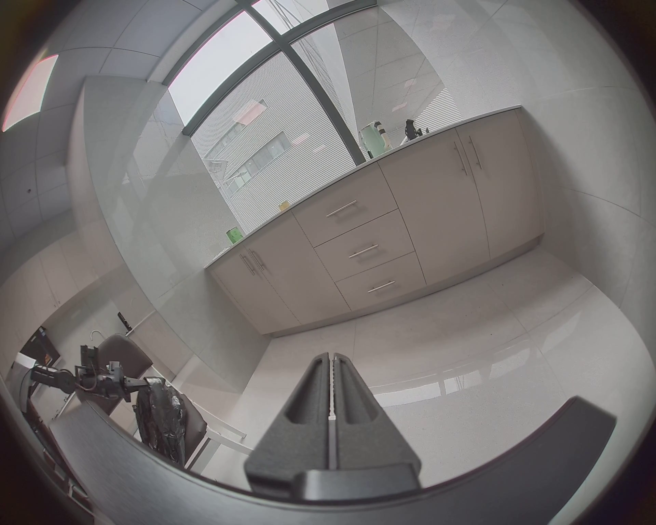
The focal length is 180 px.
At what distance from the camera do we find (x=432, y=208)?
69.9 centimetres

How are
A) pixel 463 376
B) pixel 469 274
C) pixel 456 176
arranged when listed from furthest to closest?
pixel 469 274
pixel 456 176
pixel 463 376

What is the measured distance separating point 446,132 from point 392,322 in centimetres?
96.3

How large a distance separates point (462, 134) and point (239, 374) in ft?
5.908

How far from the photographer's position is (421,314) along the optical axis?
0.861 meters

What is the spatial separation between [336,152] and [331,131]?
0.158 metres

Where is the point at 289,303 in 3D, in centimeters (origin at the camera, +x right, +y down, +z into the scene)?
(-24.2, 24.7, 109.5)

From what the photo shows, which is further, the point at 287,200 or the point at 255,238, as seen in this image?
the point at 287,200

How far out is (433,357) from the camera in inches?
24.40

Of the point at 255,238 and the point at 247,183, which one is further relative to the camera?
the point at 247,183

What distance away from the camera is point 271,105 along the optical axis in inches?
40.92

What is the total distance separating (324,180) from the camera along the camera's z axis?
1243 mm

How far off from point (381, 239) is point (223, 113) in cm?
166.9

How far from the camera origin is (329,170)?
1205 mm

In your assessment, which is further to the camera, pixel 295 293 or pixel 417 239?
pixel 295 293

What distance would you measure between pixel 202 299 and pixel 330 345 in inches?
34.29

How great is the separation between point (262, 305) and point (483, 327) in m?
1.257

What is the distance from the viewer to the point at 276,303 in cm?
111.7

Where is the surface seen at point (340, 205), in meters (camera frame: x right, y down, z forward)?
(0.061, -0.261, 0.778)

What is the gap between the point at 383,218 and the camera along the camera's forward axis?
0.766 metres

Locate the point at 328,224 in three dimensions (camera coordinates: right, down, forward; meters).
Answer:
(0.004, -0.184, 0.826)

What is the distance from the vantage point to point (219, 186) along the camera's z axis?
55.33 inches

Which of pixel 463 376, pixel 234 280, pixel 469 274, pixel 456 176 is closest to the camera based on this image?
pixel 463 376
